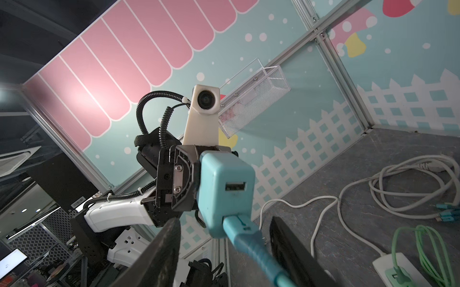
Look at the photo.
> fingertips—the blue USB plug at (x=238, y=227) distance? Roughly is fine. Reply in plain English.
Straight-line range from the fingertips to the blue USB plug at (x=238, y=227): 1cm.
